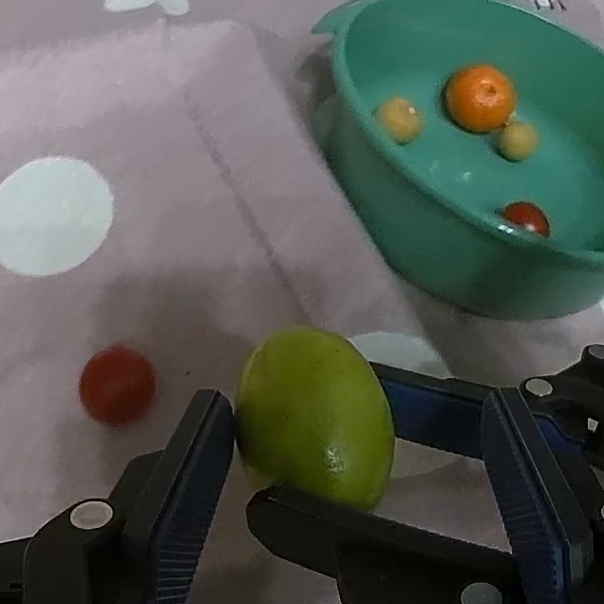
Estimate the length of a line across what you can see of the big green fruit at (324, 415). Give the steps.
True size ≈ 3.4 cm
Edge pixels: (236, 394), (393, 433)
Size in pixels = √((393 - 236)² + (433 - 394)²) = 162 px
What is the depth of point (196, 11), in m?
0.369
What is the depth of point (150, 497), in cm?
8.1
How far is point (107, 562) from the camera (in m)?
0.070
